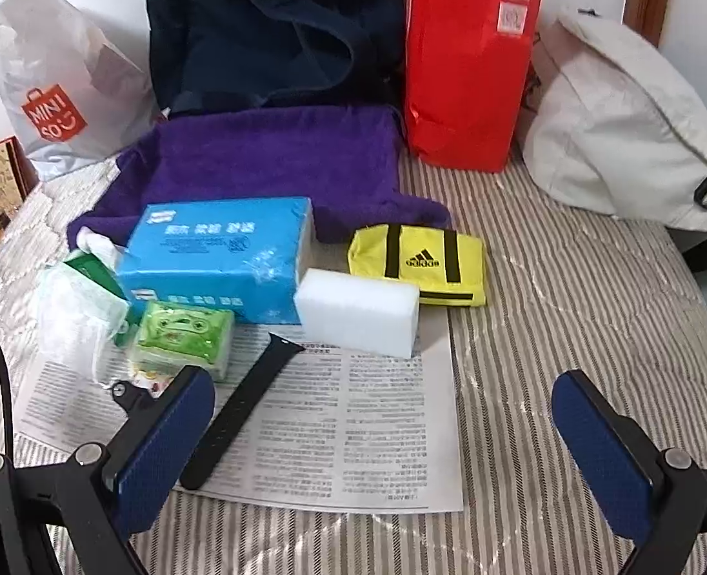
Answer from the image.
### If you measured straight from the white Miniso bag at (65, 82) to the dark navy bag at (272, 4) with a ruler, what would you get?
I'd say 303 millimetres.

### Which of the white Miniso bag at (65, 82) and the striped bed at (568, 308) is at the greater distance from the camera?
The white Miniso bag is more distant.

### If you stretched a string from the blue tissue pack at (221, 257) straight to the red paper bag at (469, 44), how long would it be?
I get 293 millimetres.

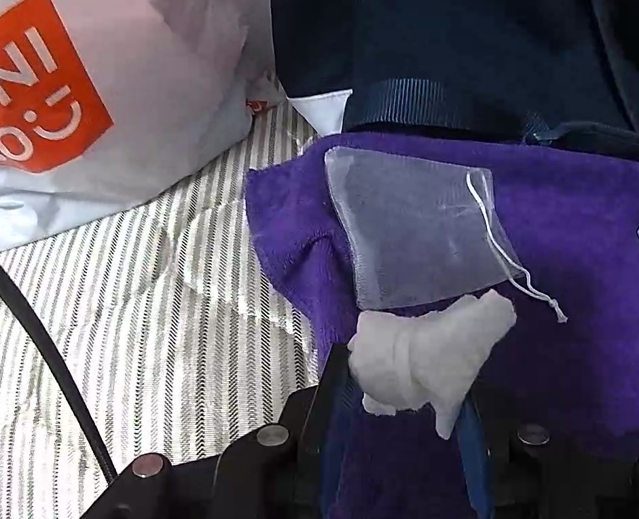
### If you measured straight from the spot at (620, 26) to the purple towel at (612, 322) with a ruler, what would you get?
I'd say 227 millimetres.

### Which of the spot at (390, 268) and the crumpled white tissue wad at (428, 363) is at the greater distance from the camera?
The spot at (390, 268) is more distant.

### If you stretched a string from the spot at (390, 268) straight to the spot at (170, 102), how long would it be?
I get 147 millimetres.

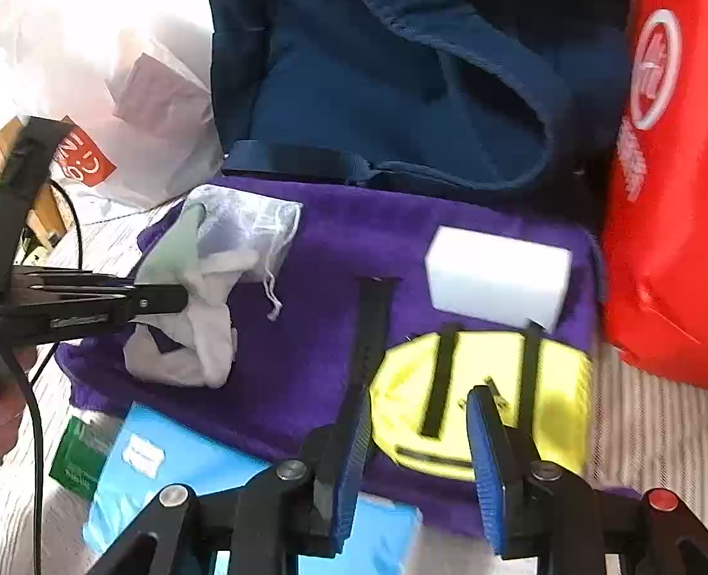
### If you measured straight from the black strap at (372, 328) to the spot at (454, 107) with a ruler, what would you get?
I'd say 183 millimetres.

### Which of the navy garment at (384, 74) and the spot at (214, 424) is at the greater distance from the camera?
The navy garment at (384, 74) is more distant.

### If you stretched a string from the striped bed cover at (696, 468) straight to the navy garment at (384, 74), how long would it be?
I get 384 millimetres.

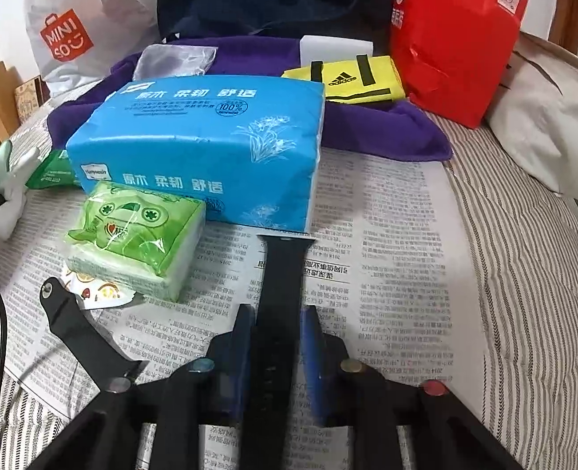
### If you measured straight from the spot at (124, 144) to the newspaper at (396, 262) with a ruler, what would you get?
I'd say 164 millimetres.

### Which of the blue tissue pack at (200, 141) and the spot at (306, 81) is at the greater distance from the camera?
The spot at (306, 81) is more distant.

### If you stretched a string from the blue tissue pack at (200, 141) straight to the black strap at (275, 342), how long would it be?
I get 99 millimetres.

